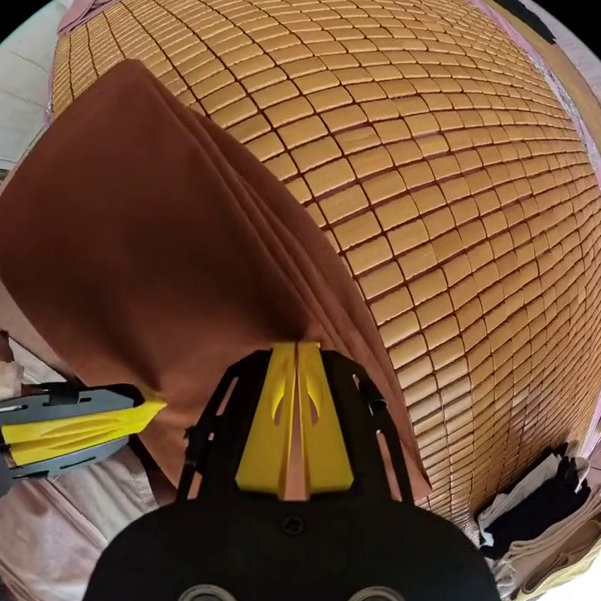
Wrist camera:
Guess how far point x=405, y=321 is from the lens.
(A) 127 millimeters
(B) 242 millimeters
(B) 242 millimeters
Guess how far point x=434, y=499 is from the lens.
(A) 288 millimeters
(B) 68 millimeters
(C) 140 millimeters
(A) 288 millimeters
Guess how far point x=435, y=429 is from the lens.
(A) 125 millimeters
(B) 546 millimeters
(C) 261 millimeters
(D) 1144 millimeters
(C) 261 millimeters
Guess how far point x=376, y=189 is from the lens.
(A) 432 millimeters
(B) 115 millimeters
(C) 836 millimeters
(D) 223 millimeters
(D) 223 millimeters
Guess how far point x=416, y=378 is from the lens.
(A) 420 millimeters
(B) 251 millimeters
(B) 251 millimeters
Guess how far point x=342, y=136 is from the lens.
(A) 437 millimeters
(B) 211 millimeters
(B) 211 millimeters
